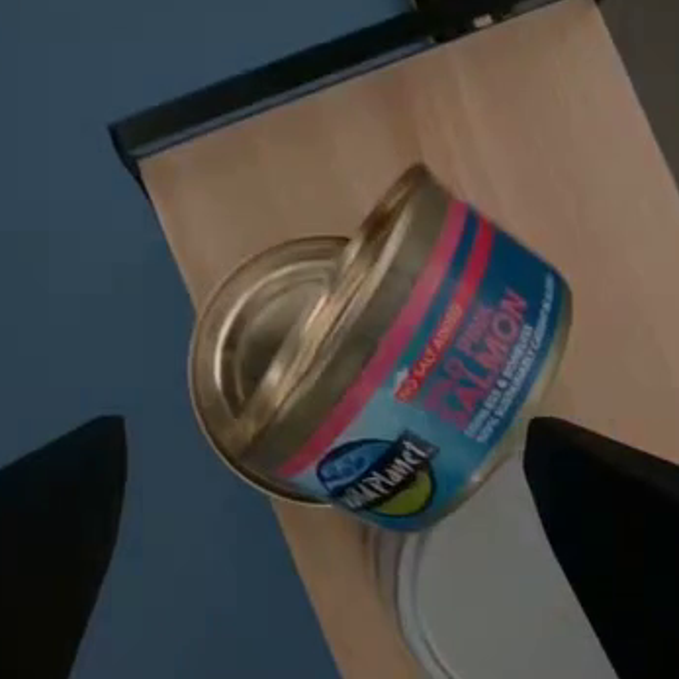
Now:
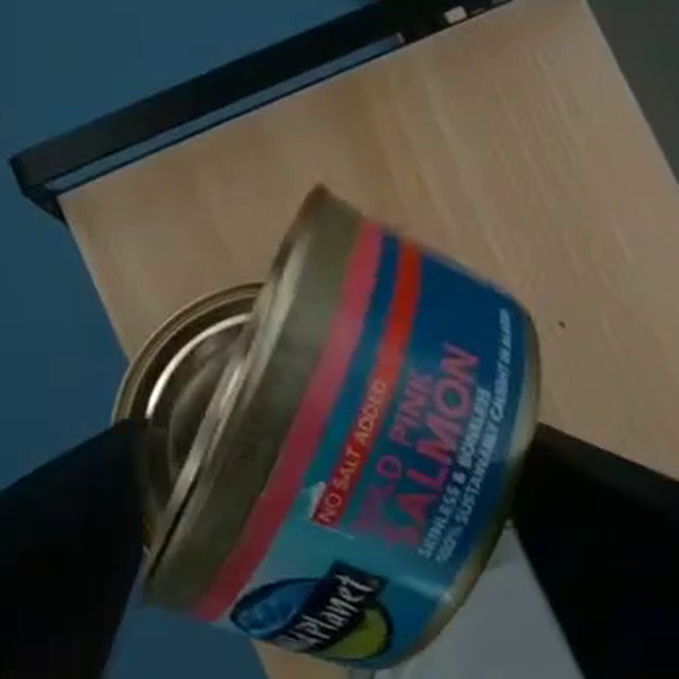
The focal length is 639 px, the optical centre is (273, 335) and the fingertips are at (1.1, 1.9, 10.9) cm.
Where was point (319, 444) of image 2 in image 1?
[409, 342]
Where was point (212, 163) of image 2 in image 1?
[271, 138]
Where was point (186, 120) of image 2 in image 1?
[252, 101]
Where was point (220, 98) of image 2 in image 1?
[283, 83]
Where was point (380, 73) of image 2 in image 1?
[418, 68]
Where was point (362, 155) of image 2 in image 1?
[400, 138]
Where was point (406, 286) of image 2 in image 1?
[481, 244]
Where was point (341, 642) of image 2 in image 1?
[394, 498]
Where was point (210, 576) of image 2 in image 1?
[309, 432]
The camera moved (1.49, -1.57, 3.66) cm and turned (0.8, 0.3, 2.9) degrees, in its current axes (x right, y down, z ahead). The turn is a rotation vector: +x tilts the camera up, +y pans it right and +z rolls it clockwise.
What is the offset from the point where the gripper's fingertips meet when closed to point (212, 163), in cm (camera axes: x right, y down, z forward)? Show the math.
Match in image 1: (271, 138)
Lens distortion: small
Without the rotation = (271, 138) rotated by (-0.8, -0.3, -2.9) degrees = (258, 148)
Shift in x = 258 - 212 = 46 px
Pixels from centre = 258 - 273 = -15 px
Depth = (focal length · move right - pixels from centre · move ahead) / shift = (639 · 1.49 - (-15) · 3.66) / 46 = (952.11 - (-54.9)) / 46 = 1007.01 / 46 = 21.9 cm
Right of the camera = (x - centre x) · depth / focal length = (212 - 273) · 21.9 / 639 = -2.1 cm
Down from the camera = (y - centre y) · depth / focal length = (163 - 335) · 21.9 / 639 = -5.9 cm
Offset = (right, down, depth) - fingertips = (-2.1, -5.9, 21.9) - (1.1, 1.9, 10.9) = (-3.2, -7.8, 11.0) cm
Between the fingers? no
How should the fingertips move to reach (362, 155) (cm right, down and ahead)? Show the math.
Match in image 1: (400, 138)
Lens distortion: small
Without the rotation = (400, 138) rotated by (-0.8, -0.3, -2.9) degrees = (386, 142)
Shift in x = 386 - 362 = 24 px
Pixels from centre = 386 - 273 = 113 px
Depth = (focal length · move right - pixels from centre · move ahead) / shift = (639 · 1.49 - 113 · 3.66) / 24 = (952.11 - 413.58) / 24 = 538.53 / 24 = 22.4 cm
Right of the camera = (x - centre x) · depth / focal length = (362 - 273) · 22.4 / 639 = 3.1 cm
Down from the camera = (y - centre y) · depth / focal length = (155 - 335) · 22.4 / 639 = -6.3 cm
Offset = (right, down, depth) - fingertips = (3.1, -6.3, 22.4) - (1.1, 1.9, 10.9) = (2.0, -8.2, 11.5) cm
Between the fingers? no
